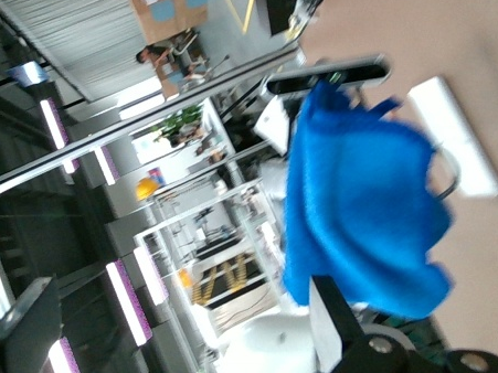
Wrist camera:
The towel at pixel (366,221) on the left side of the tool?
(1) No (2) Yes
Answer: 1
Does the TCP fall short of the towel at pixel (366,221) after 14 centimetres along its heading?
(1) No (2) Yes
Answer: 1
